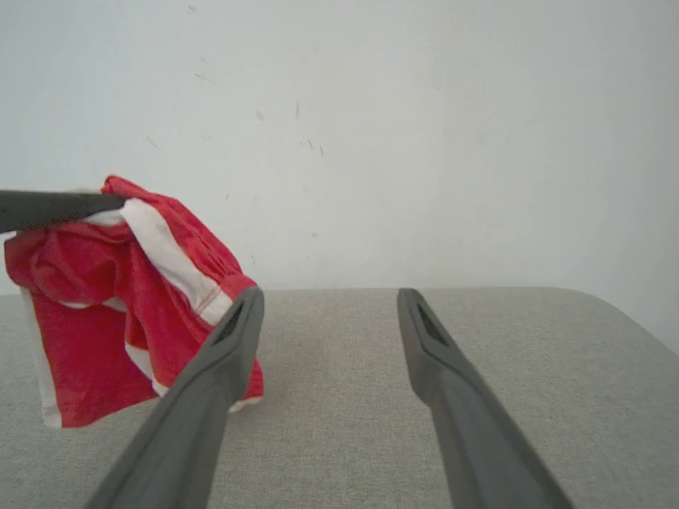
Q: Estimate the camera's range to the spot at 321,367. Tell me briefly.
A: Around 338 millimetres.
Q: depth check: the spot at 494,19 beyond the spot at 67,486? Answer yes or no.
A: yes
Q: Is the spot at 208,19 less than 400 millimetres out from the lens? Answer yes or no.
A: no
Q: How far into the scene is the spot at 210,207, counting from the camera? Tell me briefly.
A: About 644 millimetres from the camera.
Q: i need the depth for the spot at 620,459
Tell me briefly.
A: About 239 millimetres from the camera.
